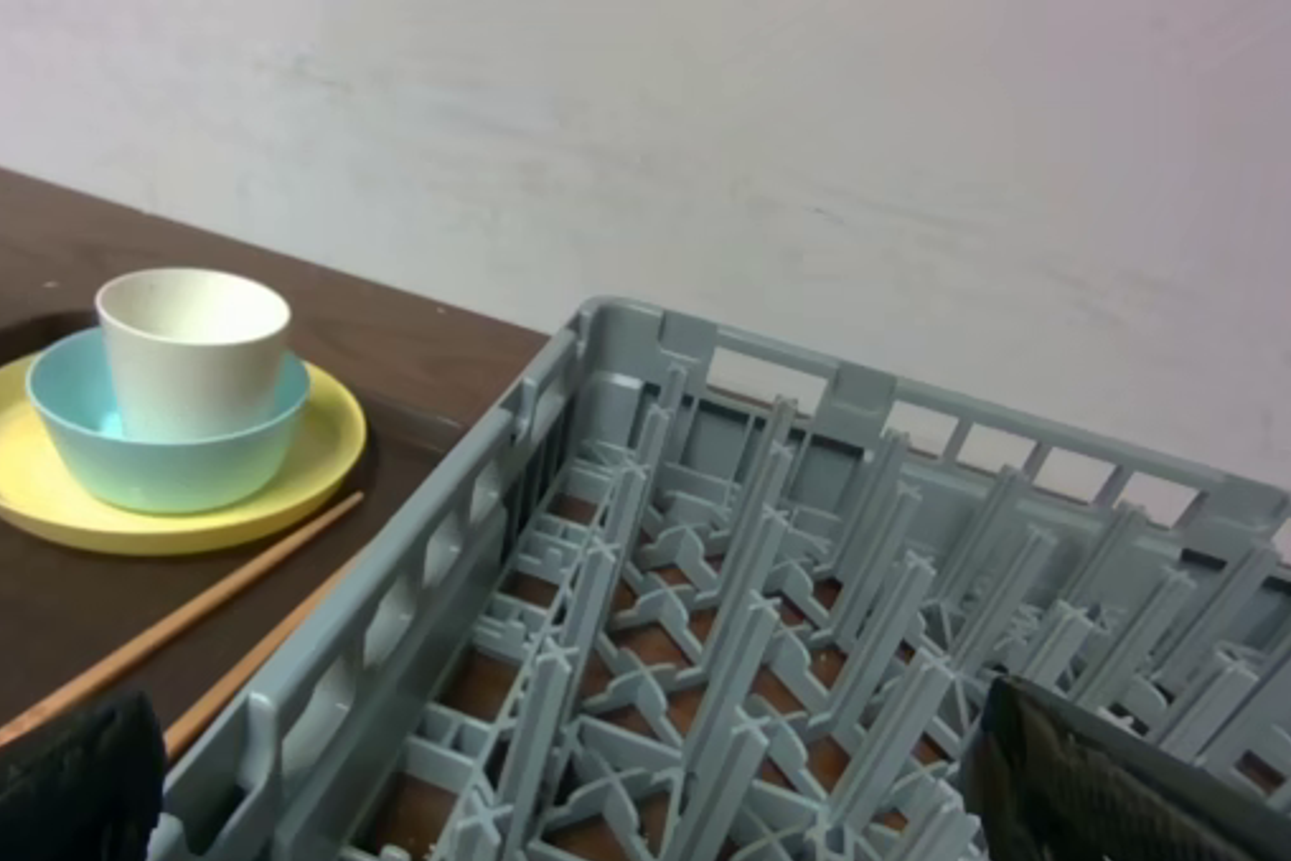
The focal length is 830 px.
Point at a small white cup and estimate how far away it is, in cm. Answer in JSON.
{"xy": [194, 321], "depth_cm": 36.9}
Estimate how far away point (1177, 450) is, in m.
0.530
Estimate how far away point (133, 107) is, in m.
0.664
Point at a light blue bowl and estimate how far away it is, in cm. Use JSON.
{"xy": [184, 478], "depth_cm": 34.8}
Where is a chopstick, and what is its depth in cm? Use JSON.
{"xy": [115, 664], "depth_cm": 29.0}
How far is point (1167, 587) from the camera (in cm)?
35.8
